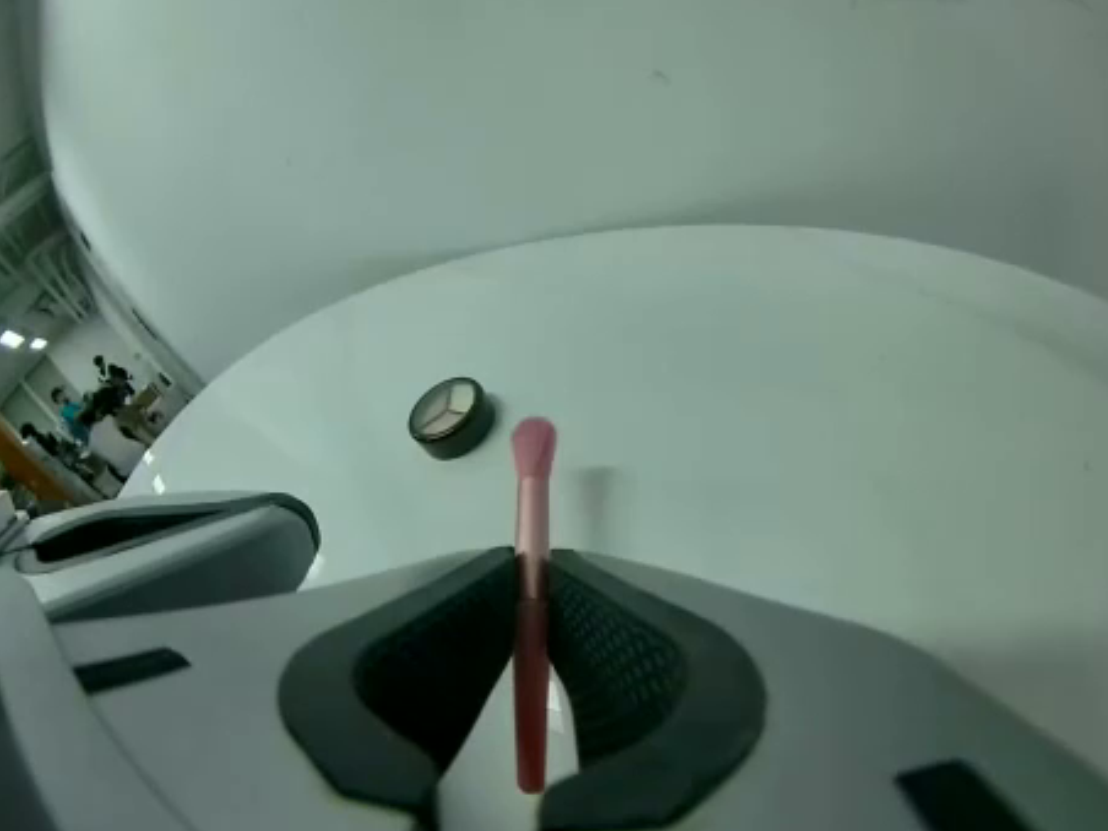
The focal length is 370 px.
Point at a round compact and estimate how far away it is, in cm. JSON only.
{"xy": [454, 415], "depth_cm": 19.8}
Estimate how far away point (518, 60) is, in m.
0.264
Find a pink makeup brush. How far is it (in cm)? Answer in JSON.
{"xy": [535, 437], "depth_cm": 13.5}
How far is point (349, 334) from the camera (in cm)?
39.6
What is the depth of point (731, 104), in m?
0.229
